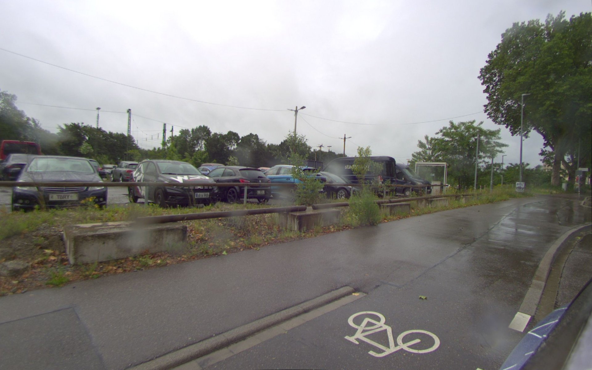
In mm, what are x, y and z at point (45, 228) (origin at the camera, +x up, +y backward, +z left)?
(-684, -4664, 3763)

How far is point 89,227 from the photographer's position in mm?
4527

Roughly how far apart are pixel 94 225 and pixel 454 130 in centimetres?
2987

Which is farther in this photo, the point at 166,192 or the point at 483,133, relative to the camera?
the point at 483,133

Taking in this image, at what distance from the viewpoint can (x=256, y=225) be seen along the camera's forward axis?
7.05 m

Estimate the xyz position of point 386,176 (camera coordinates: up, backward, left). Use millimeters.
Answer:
(264, -16686, -5146)

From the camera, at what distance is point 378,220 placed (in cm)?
839

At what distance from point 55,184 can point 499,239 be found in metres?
9.62

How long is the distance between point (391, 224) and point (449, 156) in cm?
2101

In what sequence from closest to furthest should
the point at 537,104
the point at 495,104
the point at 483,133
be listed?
the point at 483,133, the point at 537,104, the point at 495,104

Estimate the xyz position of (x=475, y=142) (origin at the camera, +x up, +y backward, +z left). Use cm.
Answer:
(328, -2654, -1588)

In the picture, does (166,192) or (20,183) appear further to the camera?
(166,192)

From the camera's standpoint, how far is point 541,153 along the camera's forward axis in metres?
44.3

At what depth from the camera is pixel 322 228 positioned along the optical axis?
7.37 metres

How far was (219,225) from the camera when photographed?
266 inches

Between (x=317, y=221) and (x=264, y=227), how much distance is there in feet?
4.22

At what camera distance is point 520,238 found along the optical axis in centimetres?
727

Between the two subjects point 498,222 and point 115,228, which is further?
point 498,222

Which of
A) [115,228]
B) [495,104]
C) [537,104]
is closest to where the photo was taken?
[115,228]

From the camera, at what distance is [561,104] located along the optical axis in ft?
119

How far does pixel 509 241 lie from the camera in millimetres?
6733

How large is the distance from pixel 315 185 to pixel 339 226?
323 cm

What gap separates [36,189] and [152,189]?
11.3 ft
